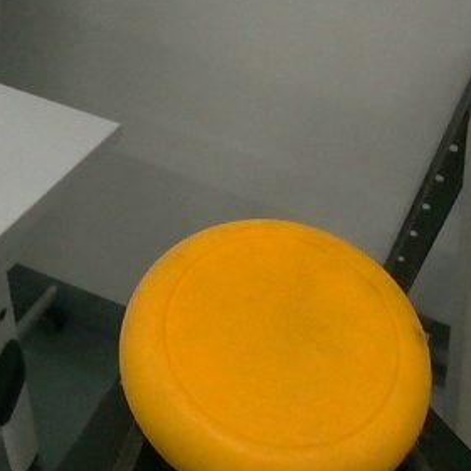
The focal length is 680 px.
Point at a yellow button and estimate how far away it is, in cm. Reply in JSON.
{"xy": [276, 374], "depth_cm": 7.4}
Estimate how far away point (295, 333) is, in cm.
7.8
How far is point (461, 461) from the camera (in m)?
0.072
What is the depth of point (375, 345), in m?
0.077
